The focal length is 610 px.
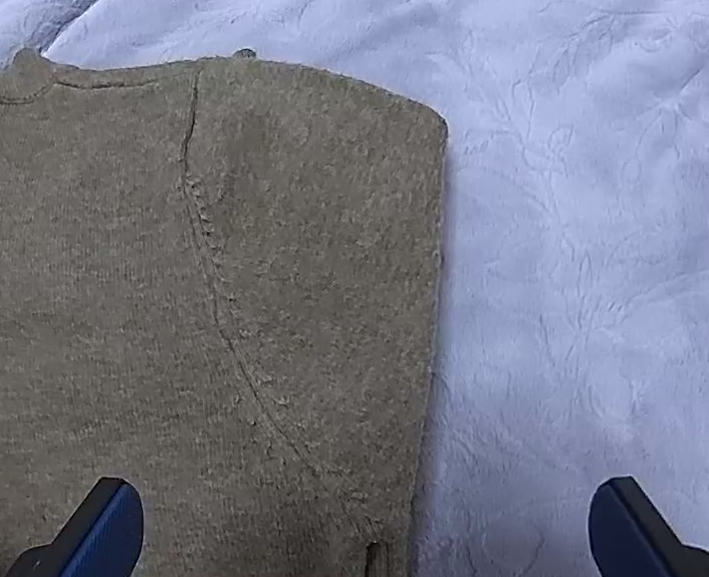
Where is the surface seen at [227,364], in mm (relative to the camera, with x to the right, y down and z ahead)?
(-41, 24, 193)

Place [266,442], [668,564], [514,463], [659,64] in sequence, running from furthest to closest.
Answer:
1. [659,64]
2. [514,463]
3. [266,442]
4. [668,564]

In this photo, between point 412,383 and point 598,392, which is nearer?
point 412,383

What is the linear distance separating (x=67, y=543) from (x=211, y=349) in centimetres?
11.3

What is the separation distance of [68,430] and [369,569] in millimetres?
112

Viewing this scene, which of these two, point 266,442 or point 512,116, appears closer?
point 266,442

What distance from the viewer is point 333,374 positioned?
0.625 feet

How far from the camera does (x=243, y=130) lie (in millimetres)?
216

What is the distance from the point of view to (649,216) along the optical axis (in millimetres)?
232

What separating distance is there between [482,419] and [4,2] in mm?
326

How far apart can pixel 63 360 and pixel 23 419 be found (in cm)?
2.7

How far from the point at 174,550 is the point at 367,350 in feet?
0.303

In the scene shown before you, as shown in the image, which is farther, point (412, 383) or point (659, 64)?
point (659, 64)

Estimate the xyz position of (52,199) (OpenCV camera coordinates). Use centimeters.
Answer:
(-11.7, -3.5, 21.5)

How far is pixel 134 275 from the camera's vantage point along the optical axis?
0.204m

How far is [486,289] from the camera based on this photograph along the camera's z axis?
0.765 feet

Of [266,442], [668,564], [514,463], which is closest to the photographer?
[668,564]

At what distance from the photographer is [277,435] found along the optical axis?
0.186m

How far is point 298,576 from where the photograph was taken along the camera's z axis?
17.9cm

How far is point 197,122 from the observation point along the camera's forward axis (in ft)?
0.724

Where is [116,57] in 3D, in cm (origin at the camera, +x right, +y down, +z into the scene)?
(-11.6, -11.4, 26.8)

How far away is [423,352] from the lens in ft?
0.633

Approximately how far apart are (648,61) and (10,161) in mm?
284
